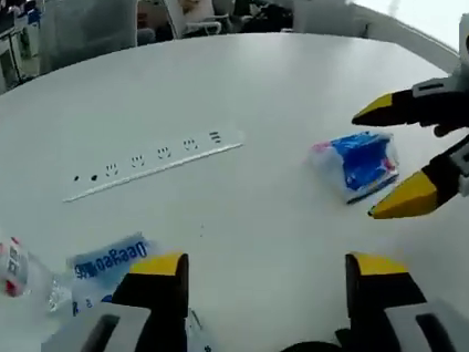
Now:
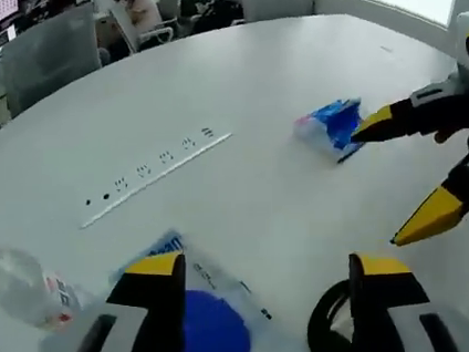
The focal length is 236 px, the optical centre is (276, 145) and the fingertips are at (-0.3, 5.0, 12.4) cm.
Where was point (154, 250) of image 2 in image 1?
[115, 249]
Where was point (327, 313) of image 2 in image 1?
out of view
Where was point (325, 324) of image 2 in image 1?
out of view
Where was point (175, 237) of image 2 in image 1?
[140, 242]
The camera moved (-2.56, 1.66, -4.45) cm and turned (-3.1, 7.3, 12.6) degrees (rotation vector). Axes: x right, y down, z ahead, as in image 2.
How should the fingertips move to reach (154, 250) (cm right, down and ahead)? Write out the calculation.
Match in image 1: (115, 249)
Lens distortion: too large to triangulate
Depth by eye ≈ 20.9 cm
Right of the camera ≈ -13.1 cm
Down from the camera ≈ 11.2 cm
From the fingertips = (right, down, depth) - fingertips = (-13.1, 11.2, 20.9) - (-0.3, 5.0, 12.4) = (-12.8, 6.2, 8.5) cm
Between the fingers? no
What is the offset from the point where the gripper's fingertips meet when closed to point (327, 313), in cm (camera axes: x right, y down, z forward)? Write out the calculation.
Match in image 1: out of view, so can't triangulate
Depth by eye ≈ 19.1 cm
Right of the camera ≈ 5.2 cm
Down from the camera ≈ 17.1 cm
From the fingertips = (right, down, depth) - fingertips = (5.2, 17.1, 19.1) - (-0.3, 5.0, 12.4) = (5.5, 12.1, 6.7) cm
Between the fingers? no
